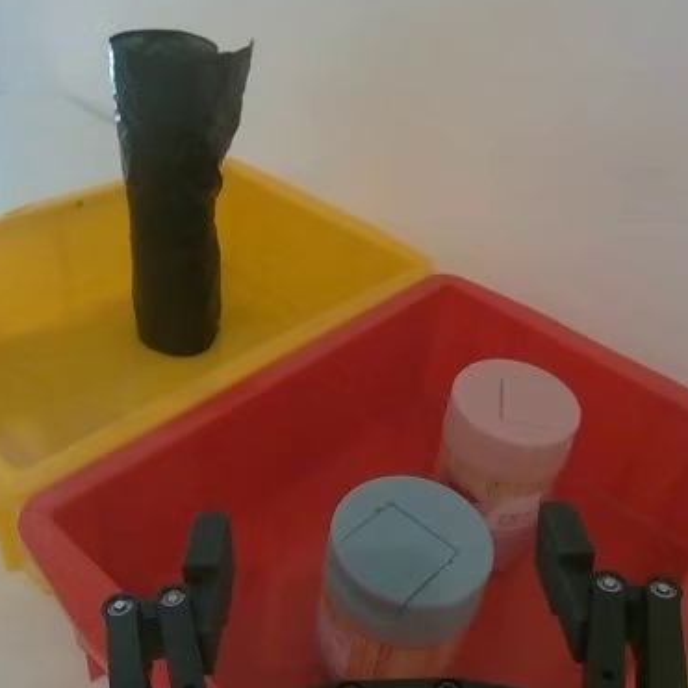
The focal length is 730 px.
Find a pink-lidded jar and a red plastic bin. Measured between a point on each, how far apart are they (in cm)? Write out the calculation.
Pink-lidded jar: pixel (512, 418), depth: about 27.1 cm
Red plastic bin: pixel (670, 479), depth: about 32.7 cm
Difference across the image: about 9.0 cm
Depth difference = 32.7 - 27.1 = 5.6 cm
Straight-line distance = sqrt(difference across the image^2 + depth difference^2) = sqrt(9.0^2 + 5.6^2) = 10.6 cm
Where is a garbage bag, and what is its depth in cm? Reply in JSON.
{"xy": [178, 86], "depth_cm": 30.9}
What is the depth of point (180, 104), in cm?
31.4
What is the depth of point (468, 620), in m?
0.217
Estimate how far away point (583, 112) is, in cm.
37.2
